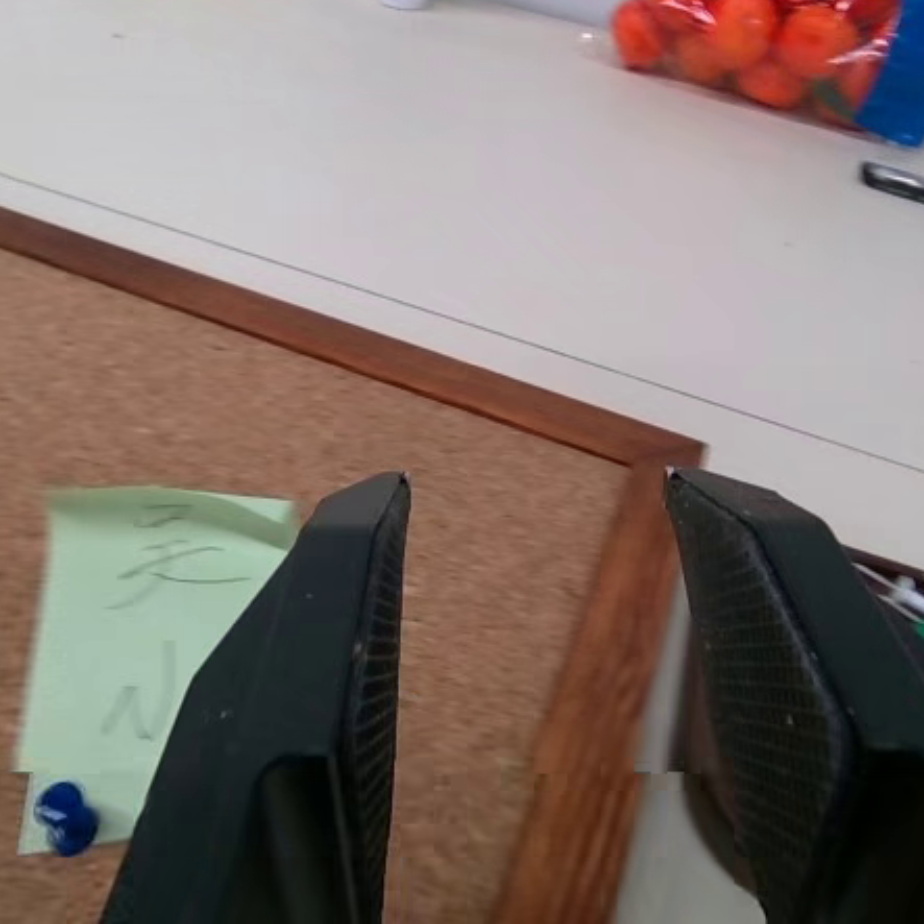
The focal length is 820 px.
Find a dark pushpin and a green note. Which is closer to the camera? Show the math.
Dark pushpin: at (71, 820), depth ≈ 13.1 cm
Green note: at (155, 570), depth ≈ 17.2 cm
Depths: 13.1 < 17.2
Answer: dark pushpin
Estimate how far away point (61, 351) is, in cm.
22.1
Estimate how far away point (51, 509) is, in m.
0.180
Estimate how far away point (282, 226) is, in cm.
31.0
